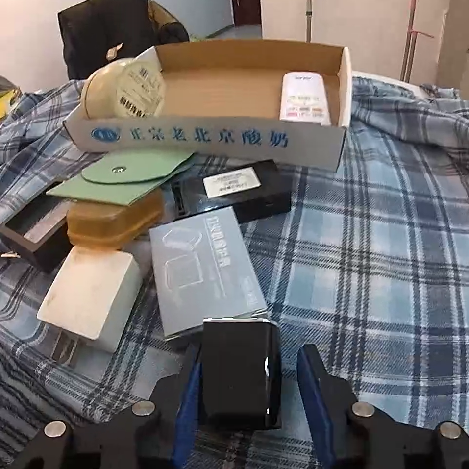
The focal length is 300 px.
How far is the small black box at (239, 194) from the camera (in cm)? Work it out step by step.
Physical size ≈ 6.8 cm
Edge pixels: (176, 210), (290, 182)
Size in the image = √((290 − 176)² + (210 − 182)²) = 117 px
Distance = focal length × physical size / size in the image = 300 × 6.8 / 117 = 17.4 cm
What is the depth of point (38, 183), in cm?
22.6
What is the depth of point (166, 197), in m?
0.194
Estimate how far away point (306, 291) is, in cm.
15.2
